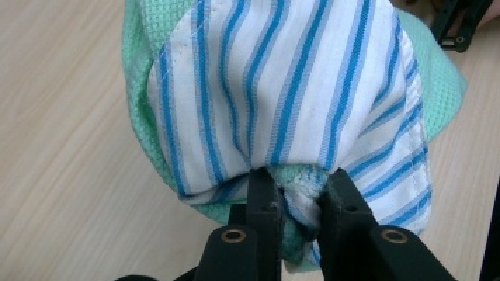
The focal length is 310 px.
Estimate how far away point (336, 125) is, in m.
0.08
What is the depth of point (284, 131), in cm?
8.5
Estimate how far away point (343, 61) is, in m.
0.08
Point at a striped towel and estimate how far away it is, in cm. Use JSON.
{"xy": [287, 90], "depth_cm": 8.4}
